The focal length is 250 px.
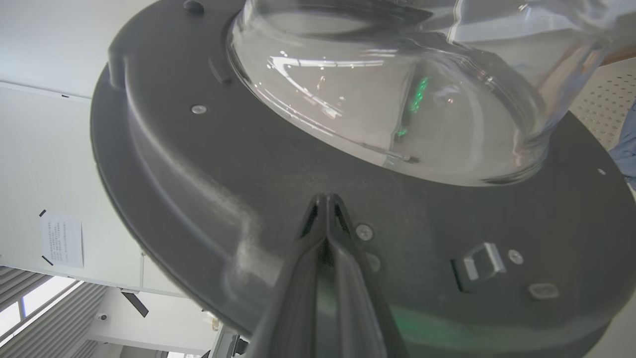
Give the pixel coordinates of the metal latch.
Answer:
(479,263)

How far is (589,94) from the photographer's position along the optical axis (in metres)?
0.34
